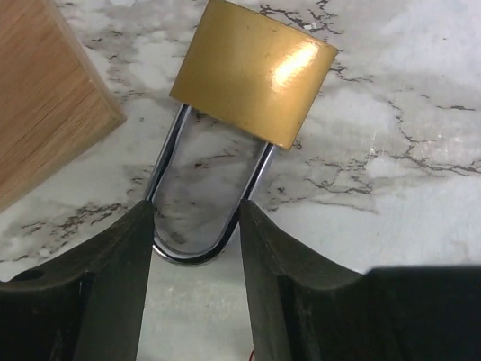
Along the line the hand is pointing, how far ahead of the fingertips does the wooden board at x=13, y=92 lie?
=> Roughly 5.5 centimeters
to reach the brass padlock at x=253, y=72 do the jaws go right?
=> Yes
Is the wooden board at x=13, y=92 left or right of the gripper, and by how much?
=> 8.9 centimeters left
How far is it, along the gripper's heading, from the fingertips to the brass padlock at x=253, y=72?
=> Roughly 3.8 centimeters
